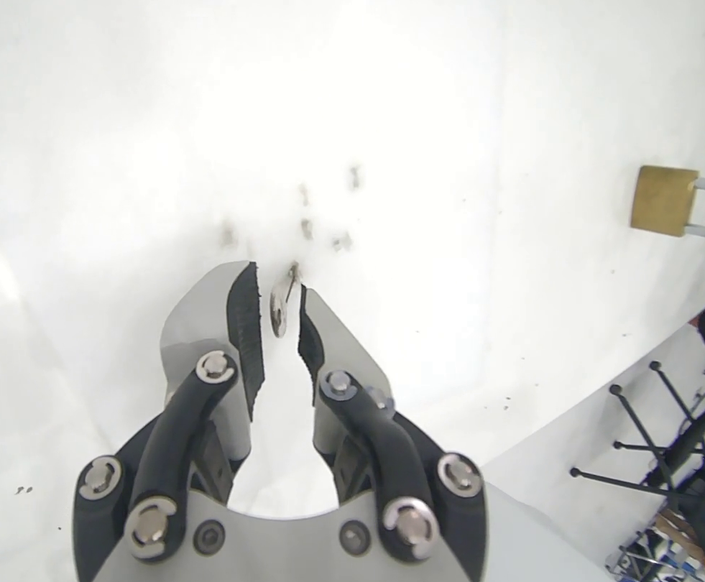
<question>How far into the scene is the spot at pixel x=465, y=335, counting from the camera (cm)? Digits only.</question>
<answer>22.1</answer>
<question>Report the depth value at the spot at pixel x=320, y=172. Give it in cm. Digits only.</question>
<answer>13.1</answer>
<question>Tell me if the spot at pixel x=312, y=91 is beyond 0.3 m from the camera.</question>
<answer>no</answer>
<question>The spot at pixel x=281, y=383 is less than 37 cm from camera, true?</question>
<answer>yes</answer>
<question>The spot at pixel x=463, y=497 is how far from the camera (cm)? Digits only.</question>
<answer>7.1</answer>
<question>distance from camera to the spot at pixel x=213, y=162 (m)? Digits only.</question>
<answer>0.109</answer>
